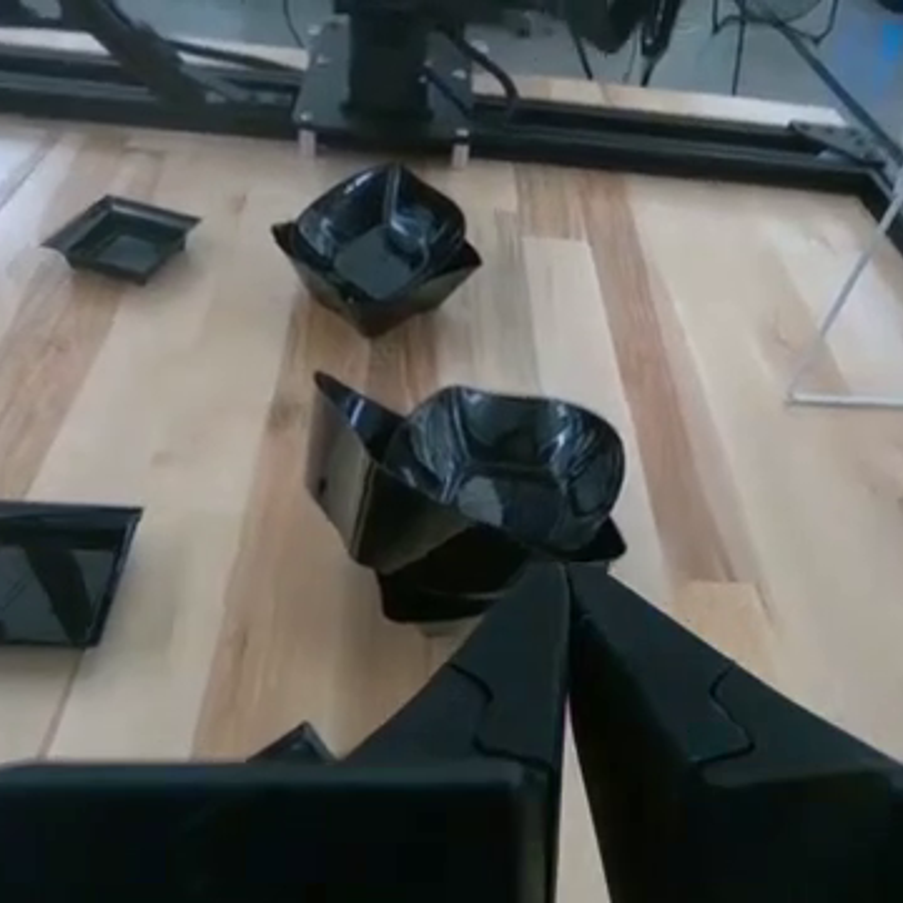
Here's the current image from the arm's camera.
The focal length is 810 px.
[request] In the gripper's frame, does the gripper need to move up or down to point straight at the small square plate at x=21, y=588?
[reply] Down.
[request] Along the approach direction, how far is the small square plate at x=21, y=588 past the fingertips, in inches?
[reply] About 6.2 in.
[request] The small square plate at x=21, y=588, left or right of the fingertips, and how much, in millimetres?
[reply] Left: 178 mm.
